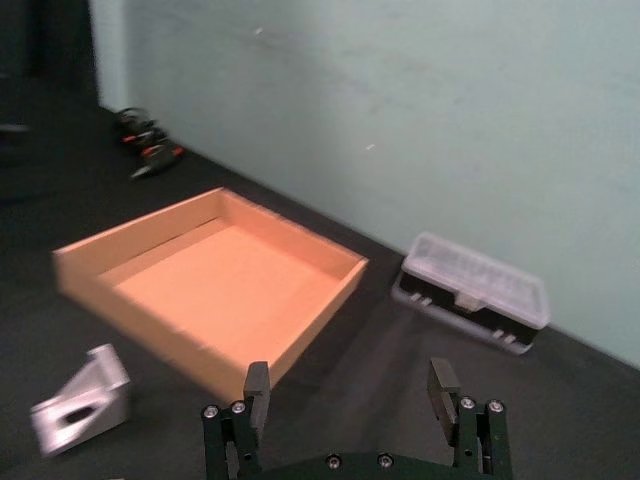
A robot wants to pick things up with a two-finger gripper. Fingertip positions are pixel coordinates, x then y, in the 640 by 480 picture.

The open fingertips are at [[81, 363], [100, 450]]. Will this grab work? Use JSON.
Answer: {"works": true}

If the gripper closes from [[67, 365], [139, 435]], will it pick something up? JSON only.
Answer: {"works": true}

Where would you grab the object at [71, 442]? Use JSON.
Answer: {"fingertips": [[27, 408], [151, 397]]}

